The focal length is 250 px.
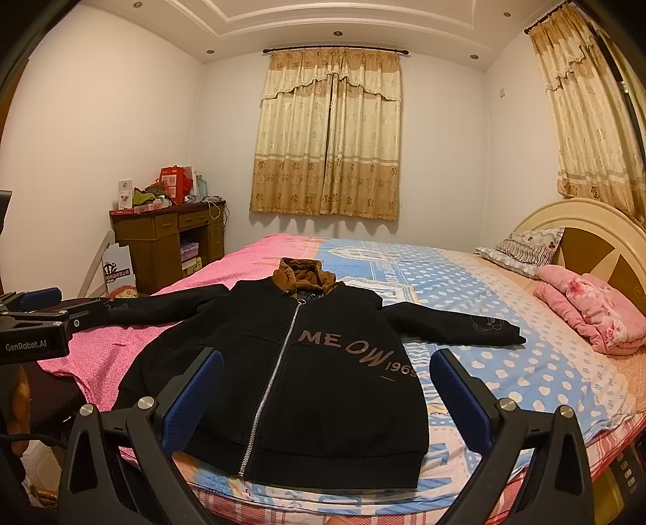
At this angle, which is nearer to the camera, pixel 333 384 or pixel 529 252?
pixel 333 384

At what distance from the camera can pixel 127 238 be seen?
142.3 cm

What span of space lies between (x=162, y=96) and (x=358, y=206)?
2.265m

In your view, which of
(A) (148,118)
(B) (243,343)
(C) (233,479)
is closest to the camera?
(C) (233,479)

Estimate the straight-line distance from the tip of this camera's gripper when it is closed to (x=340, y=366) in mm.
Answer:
270

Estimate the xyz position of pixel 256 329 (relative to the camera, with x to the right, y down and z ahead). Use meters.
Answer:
(-0.132, 0.098, 0.461)

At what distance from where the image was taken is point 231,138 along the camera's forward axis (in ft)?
7.035

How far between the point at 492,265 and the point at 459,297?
0.718 meters

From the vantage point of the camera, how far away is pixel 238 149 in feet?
7.144

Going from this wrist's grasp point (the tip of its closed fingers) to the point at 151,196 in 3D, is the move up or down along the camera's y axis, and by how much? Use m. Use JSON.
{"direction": "up", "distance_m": 0.660}

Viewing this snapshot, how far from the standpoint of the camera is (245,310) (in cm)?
52.3

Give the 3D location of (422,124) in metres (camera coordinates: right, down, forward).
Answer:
(0.920, -1.457, 1.901)

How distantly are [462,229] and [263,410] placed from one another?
7.964 ft

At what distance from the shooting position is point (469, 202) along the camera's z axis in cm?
205.7

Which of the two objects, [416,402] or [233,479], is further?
[416,402]

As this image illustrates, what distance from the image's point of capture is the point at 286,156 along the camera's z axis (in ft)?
7.000

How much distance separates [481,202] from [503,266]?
1.207 m

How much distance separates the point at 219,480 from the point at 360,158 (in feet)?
7.660

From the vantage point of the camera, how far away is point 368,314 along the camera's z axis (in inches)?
20.18

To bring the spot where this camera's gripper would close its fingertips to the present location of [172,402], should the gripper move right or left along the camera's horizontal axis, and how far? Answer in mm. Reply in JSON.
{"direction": "left", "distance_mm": 53}

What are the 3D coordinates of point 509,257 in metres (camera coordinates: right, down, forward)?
(1.128, -0.130, 1.228)

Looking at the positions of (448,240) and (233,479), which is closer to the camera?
(233,479)

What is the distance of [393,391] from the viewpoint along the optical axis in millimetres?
311

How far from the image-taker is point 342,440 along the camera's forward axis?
0.245 metres

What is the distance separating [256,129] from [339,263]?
1933 millimetres

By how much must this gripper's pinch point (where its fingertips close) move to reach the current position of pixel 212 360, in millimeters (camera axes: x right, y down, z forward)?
(-50, -1, -32)

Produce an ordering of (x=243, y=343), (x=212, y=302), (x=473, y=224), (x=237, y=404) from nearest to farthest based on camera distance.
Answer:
(x=237, y=404) → (x=243, y=343) → (x=212, y=302) → (x=473, y=224)
